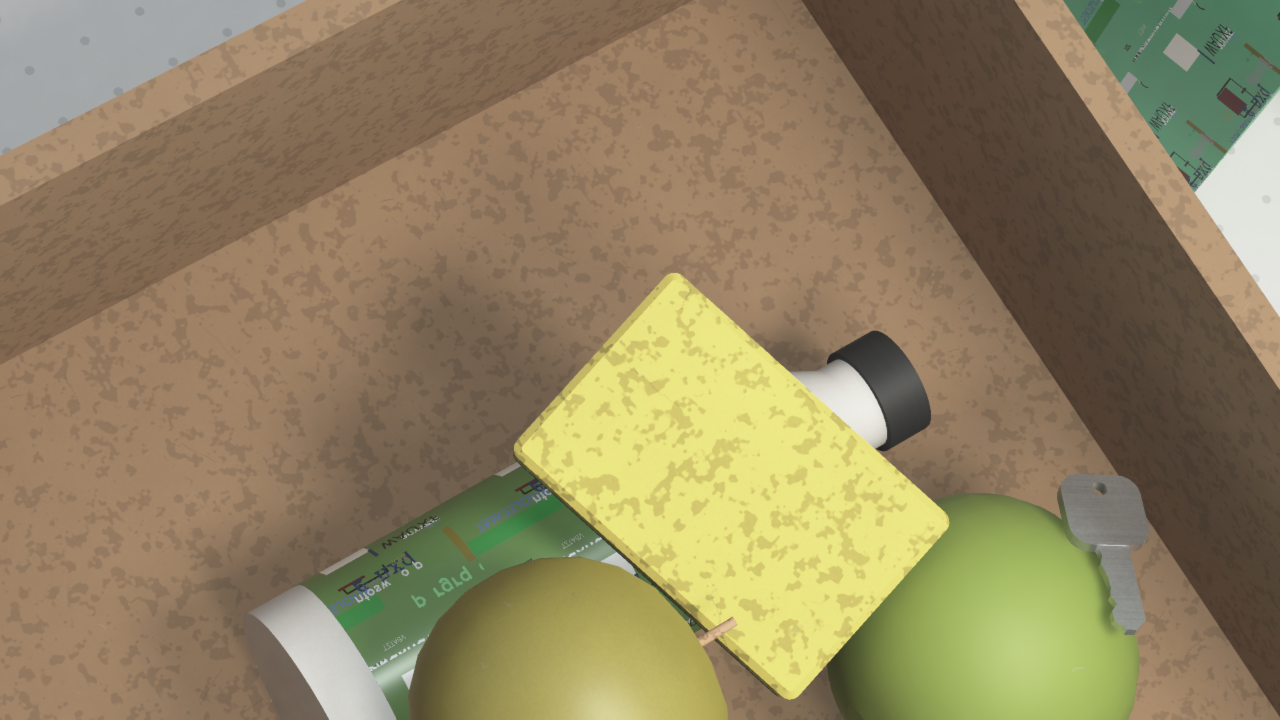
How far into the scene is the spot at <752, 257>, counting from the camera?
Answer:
1034 millimetres
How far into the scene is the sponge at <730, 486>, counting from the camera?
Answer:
911 millimetres
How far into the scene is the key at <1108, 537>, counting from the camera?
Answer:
943 millimetres
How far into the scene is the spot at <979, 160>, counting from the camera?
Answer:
1008 millimetres
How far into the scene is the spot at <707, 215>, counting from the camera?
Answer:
1036 millimetres
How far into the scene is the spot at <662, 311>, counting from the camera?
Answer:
913 millimetres
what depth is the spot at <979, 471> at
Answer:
1023 millimetres
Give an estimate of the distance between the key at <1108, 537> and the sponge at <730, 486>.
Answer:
103 millimetres
